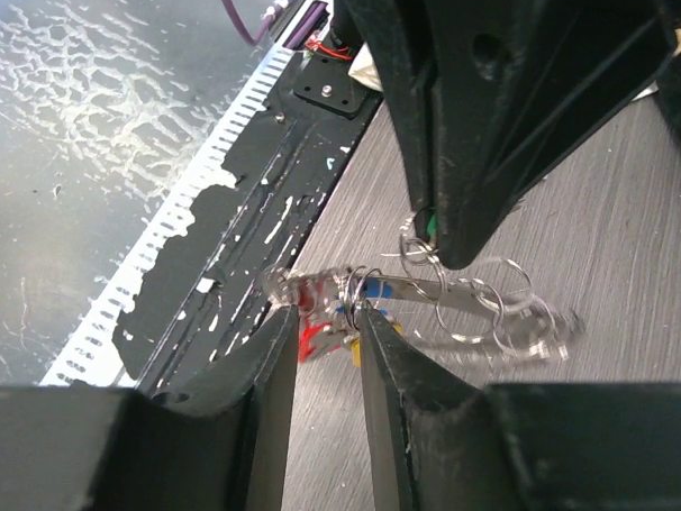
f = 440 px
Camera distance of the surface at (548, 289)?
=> 36.5 centimeters
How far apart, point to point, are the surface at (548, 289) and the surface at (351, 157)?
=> 20.8 centimeters
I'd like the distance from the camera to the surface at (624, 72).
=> 11.2 centimeters
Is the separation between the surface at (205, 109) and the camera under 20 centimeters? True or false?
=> false
